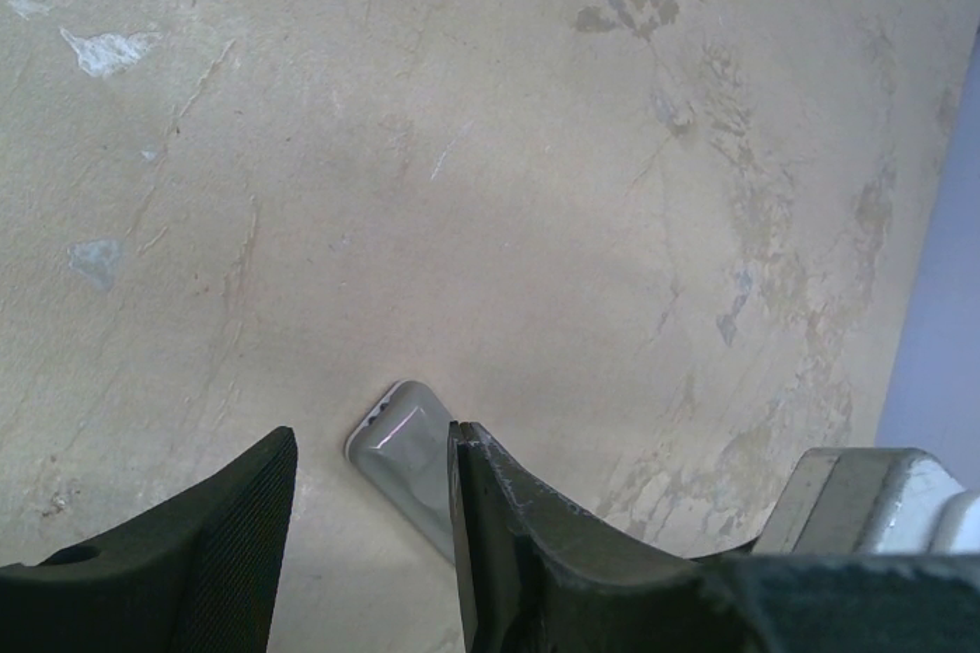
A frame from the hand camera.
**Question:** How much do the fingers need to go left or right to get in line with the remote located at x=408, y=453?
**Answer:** Something like 7 mm right.

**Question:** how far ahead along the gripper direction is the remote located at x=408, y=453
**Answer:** The remote located at x=408, y=453 is 59 mm ahead.

